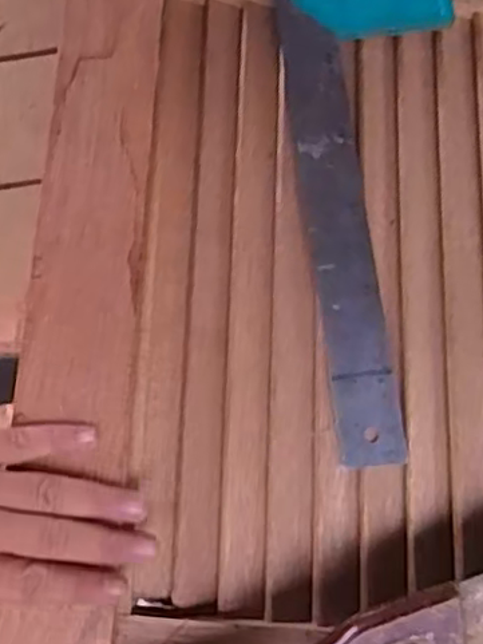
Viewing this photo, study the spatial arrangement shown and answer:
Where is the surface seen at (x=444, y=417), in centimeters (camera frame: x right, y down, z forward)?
(11.4, 5.3, 44.2)

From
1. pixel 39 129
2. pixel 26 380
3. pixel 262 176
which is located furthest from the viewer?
pixel 39 129

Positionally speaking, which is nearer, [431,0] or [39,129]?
[431,0]

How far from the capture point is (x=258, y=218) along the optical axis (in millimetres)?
464

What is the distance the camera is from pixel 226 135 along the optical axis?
477 mm

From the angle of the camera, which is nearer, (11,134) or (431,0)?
(431,0)

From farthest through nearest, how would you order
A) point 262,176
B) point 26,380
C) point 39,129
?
point 39,129 > point 262,176 > point 26,380

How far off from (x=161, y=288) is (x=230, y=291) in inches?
1.67

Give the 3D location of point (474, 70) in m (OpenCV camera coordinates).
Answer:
(0.148, -0.160, 0.485)

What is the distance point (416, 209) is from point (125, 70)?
19.8 cm

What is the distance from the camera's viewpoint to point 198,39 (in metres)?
0.501

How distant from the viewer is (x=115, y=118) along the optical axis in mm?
444

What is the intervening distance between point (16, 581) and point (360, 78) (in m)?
0.349

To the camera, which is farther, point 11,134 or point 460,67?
point 11,134

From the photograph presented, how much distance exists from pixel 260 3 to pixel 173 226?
0.163 meters

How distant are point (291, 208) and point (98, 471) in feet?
0.627

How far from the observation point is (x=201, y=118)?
0.483m

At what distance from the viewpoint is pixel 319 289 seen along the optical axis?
17.77 inches

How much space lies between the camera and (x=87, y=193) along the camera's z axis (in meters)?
0.441

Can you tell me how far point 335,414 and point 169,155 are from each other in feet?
0.618

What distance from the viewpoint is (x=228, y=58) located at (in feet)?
1.603

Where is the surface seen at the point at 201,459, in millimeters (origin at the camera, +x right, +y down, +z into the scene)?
(-23, 78, 439)

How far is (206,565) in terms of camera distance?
1.404 ft
